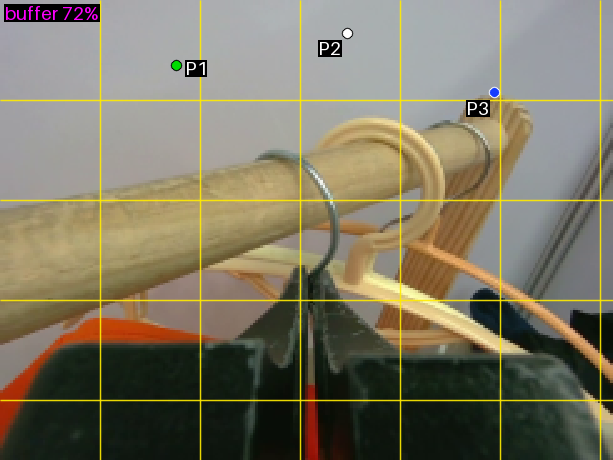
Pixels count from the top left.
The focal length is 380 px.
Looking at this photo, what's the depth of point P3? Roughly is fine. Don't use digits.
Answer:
Four hundred eighty-nine millimetres.
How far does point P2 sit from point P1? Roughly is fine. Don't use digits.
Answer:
One hundred sixty-eight millimetres.
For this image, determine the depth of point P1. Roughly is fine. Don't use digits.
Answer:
Three hundred eighteen millimetres.
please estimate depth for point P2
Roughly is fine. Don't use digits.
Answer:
Three hundred sixty-eight millimetres.
